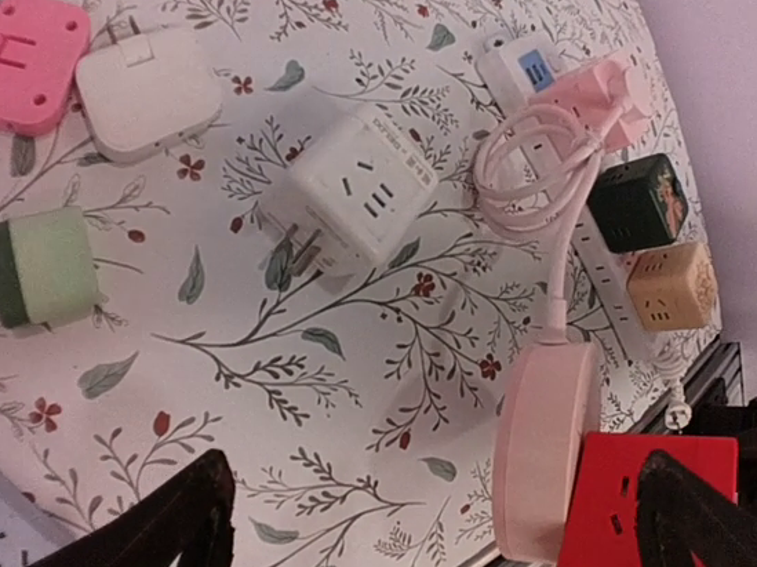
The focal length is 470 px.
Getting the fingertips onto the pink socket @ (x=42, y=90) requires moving 0.17 m left, 0.09 m up and 0.10 m forward.
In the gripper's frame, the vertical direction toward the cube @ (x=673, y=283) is down.
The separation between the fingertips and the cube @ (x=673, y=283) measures 0.31 m.
